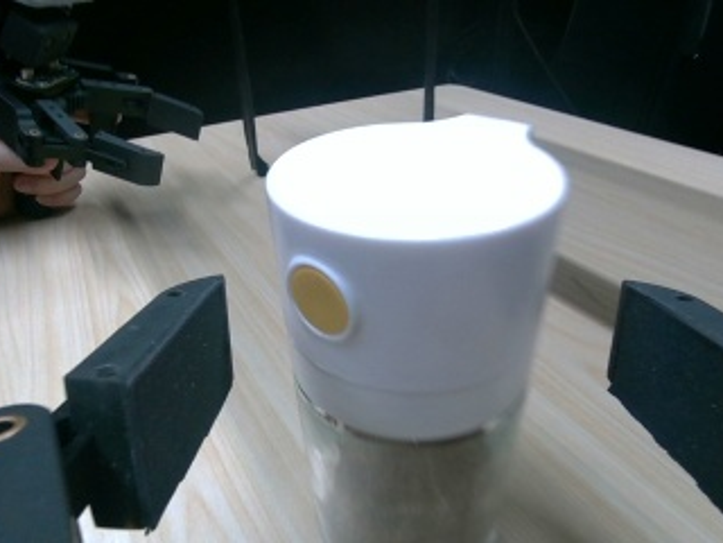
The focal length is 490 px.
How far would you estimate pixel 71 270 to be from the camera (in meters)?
0.331

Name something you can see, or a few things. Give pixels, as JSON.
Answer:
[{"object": "white-capped jar", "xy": [416, 281]}]

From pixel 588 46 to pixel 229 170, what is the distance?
0.852 m

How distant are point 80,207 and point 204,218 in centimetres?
11.6

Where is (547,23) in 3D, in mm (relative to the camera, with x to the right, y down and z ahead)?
(377, -500, 977)

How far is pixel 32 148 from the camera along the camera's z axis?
0.331 metres

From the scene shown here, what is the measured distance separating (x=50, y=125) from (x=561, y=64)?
0.985 m

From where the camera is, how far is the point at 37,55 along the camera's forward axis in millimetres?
367

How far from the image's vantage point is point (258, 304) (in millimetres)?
292

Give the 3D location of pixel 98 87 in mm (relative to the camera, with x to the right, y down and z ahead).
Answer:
(-214, -150, 404)

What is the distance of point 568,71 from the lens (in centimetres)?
101.7

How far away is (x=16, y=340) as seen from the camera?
0.271 m

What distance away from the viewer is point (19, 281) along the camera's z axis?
321 millimetres

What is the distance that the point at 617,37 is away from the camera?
37.34 inches

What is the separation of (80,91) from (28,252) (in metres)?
0.136
